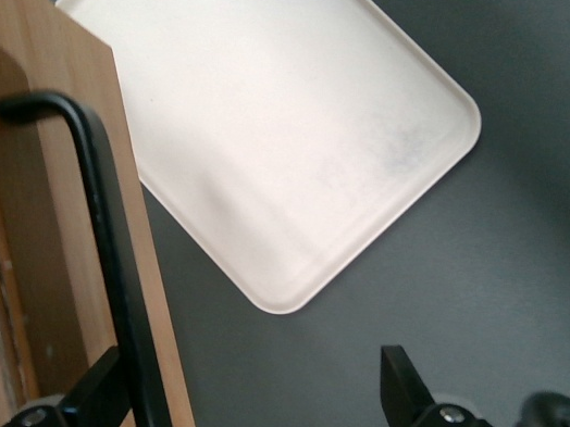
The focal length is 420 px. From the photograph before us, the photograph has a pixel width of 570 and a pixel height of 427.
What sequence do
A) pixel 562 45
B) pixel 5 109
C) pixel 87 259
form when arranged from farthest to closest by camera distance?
pixel 562 45, pixel 87 259, pixel 5 109

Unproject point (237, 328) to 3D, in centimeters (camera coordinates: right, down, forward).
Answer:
(-4.7, 11.4, 41.3)

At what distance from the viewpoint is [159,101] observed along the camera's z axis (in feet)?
1.36

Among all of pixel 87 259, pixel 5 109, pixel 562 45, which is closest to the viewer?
pixel 5 109

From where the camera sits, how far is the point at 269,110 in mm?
403

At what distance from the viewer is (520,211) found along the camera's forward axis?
378mm

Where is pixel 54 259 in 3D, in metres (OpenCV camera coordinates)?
(-0.087, 0.017, 0.157)

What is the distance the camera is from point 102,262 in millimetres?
134

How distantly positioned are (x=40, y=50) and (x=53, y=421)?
0.15 m

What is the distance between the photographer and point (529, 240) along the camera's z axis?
37.8cm

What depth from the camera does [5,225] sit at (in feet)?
0.45

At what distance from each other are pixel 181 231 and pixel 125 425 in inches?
10.39

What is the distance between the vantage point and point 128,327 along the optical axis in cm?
13.3

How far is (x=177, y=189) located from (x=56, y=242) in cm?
25.9

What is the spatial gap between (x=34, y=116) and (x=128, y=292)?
72 mm

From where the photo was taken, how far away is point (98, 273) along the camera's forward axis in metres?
0.18

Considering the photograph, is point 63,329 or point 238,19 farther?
point 238,19

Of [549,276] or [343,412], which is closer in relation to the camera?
[549,276]

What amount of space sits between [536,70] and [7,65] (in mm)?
402

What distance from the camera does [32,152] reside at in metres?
0.16

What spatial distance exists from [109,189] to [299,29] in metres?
0.32

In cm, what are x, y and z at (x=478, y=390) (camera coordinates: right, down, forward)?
(17.8, 16.3, 38.7)
